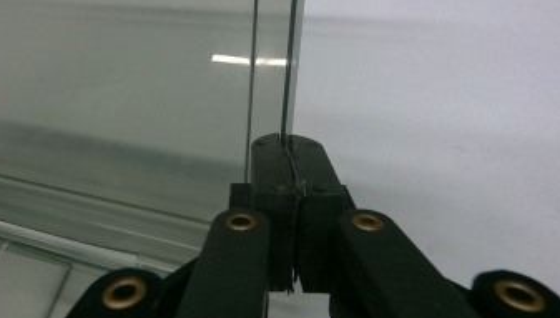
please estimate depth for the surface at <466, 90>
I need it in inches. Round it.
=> 7 inches
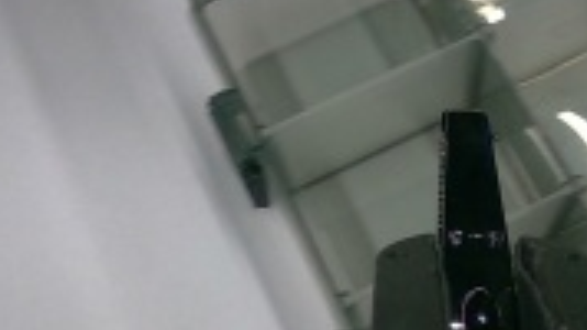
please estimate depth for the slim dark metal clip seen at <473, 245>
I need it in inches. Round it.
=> 4 inches
